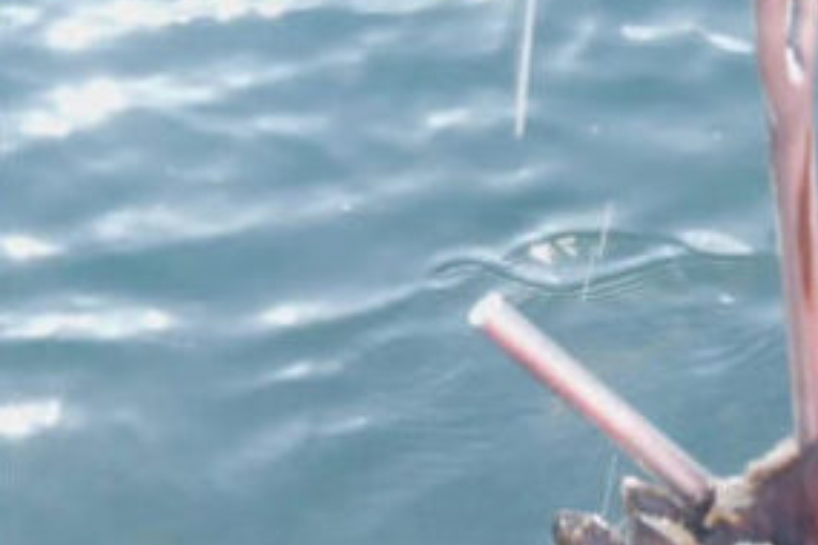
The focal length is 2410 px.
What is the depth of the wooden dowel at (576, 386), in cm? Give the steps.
Opposite edges: (477, 301), (709, 500)
Actual size ≈ 40.0 cm
Size in pixels = sqrt((709 - 477)^2 + (500 - 301)^2) = 306 px
Distance = focal length * actual size / size in pixels = 2410 * 40.0 / 306 = 315.0 cm
